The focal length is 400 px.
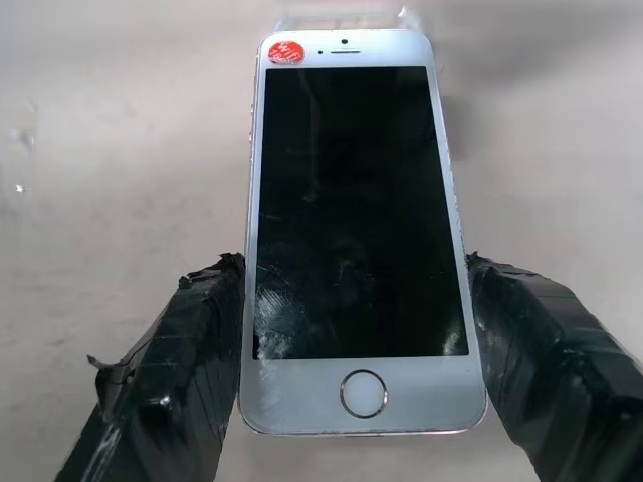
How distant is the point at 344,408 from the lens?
8.7 centimetres

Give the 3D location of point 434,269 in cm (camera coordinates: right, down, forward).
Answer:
(2.9, 0.7, 9.9)

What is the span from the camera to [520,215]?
13.5cm

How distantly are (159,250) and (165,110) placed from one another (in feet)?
0.174

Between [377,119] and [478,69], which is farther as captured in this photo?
[478,69]

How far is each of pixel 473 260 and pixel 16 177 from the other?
0.496 feet

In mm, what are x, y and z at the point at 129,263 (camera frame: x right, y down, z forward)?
(-60, 7, 127)

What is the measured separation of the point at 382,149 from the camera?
0.113m

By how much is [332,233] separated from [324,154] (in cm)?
2.5

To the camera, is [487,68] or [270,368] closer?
[270,368]

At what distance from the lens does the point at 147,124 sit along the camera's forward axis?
0.468 ft

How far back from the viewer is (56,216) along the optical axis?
0.131 m

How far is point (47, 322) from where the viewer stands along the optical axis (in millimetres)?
120

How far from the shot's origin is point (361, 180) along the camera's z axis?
0.109m

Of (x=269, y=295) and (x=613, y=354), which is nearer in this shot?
(x=613, y=354)

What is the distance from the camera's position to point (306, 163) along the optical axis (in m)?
0.111
